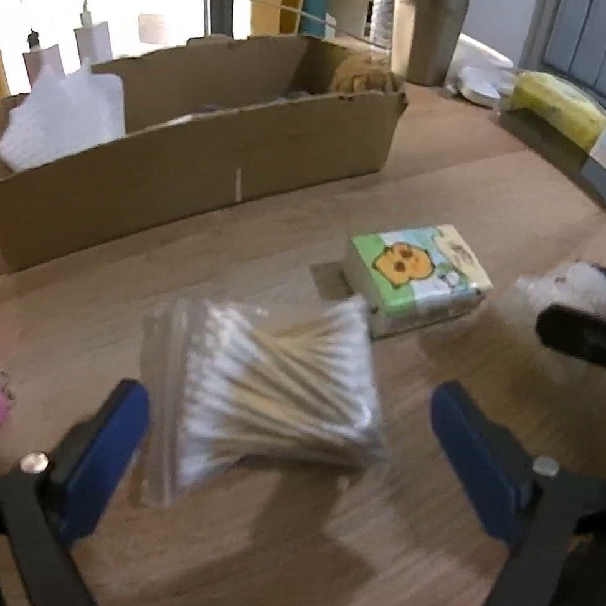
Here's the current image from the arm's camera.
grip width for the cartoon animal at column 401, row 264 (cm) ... 2.2
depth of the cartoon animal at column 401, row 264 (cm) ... 17.2
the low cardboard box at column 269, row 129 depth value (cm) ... 19.1
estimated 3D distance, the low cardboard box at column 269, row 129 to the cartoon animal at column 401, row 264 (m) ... 0.097
